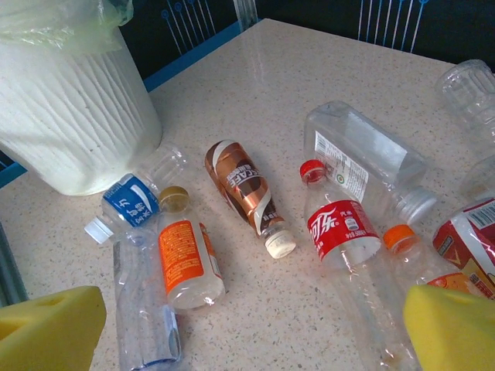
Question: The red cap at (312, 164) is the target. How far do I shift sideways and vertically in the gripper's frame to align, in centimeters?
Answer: Right: 7.4 cm, down: 6.3 cm

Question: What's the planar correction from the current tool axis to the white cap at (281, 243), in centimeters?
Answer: Right: 3.3 cm, down: 12.6 cm

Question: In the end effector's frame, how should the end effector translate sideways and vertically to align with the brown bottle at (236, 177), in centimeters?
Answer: Left: 1.7 cm, down: 7.5 cm

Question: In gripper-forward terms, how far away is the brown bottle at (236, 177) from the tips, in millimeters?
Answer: 261 mm

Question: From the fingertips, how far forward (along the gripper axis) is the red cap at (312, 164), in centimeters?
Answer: 27.3 cm

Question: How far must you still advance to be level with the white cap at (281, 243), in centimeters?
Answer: 19.9 cm

